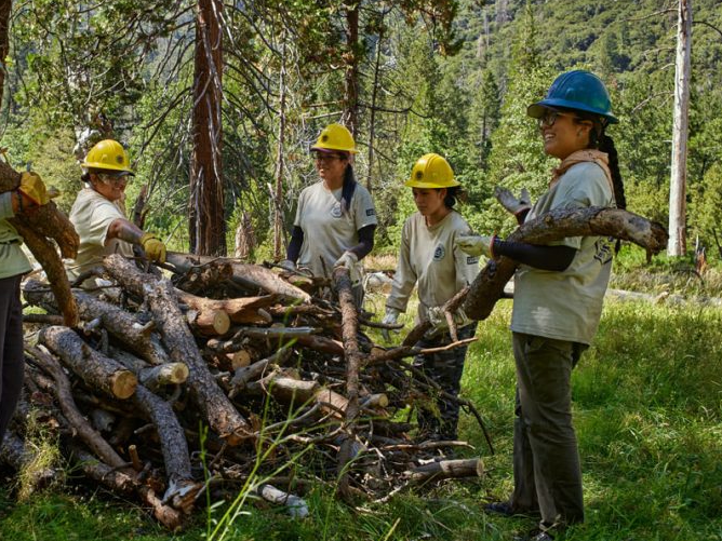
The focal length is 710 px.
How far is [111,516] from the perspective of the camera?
3.51m

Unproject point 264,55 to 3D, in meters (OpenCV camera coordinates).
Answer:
(-1.76, -3.90, 12.78)

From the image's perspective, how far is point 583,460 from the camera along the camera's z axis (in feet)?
16.9

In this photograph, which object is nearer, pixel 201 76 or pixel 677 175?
pixel 201 76

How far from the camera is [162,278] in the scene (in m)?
4.73

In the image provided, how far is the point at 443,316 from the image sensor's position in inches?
175

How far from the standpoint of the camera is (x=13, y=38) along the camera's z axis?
791 centimetres

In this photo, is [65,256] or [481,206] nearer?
[65,256]

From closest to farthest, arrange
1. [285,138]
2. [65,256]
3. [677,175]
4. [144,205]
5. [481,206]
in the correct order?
1. [65,256]
2. [144,205]
3. [285,138]
4. [677,175]
5. [481,206]

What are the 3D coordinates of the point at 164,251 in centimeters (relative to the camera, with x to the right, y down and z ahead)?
(-127, -13, 454)

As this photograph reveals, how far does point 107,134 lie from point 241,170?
221 centimetres

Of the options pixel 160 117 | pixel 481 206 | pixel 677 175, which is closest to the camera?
pixel 160 117

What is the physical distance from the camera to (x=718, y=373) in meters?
6.64

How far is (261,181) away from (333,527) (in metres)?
4.94

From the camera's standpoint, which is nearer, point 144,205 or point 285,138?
point 144,205

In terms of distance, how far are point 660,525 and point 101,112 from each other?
7.01 metres

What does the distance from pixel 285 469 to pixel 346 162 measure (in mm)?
2662

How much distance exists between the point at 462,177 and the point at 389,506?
4512 cm

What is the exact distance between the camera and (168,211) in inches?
341

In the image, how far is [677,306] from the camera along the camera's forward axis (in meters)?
10.7

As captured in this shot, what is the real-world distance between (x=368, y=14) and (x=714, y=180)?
35.7 metres

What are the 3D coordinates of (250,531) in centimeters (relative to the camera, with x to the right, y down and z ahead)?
(-50, 118, 316)

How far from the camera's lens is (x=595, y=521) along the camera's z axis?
12.5ft
